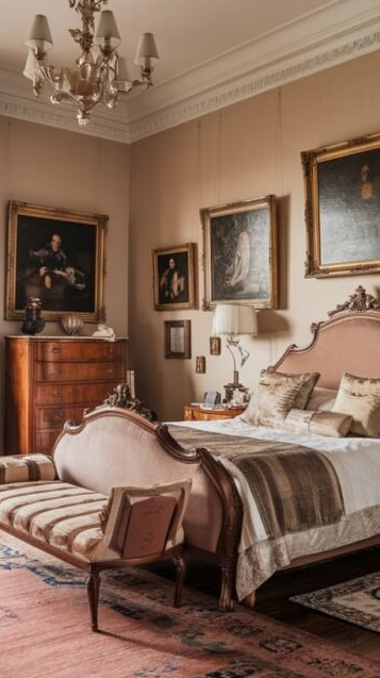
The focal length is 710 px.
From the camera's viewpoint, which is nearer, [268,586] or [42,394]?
[268,586]

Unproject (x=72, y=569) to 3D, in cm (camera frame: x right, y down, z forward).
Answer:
(-68, 134, 409)

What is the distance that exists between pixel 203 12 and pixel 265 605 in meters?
4.54

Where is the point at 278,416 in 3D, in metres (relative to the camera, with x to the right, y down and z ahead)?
(0.63, 0.56, 5.07)

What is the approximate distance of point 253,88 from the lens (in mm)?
6493

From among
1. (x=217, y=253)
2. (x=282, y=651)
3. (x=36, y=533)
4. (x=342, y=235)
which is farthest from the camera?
(x=217, y=253)

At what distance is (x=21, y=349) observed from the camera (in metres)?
6.58

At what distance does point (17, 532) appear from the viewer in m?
3.74

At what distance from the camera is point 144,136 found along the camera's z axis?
305 inches

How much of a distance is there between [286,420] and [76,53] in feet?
12.9

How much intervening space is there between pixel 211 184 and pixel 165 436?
3.85 meters

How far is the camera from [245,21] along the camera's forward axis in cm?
591

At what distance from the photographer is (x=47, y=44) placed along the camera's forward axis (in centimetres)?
391

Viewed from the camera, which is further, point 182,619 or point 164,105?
point 164,105

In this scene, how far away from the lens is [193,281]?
7067 mm

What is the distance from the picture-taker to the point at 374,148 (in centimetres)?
538

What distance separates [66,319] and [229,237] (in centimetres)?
188

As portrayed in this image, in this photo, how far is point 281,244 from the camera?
6183mm

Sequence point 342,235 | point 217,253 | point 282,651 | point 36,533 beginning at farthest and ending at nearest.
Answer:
point 217,253 > point 342,235 > point 36,533 > point 282,651

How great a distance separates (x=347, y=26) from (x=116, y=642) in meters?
4.82

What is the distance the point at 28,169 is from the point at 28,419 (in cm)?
255

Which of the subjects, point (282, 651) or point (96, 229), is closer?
point (282, 651)

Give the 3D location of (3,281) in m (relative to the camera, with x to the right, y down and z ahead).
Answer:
(-1.83, -0.56, 6.91)
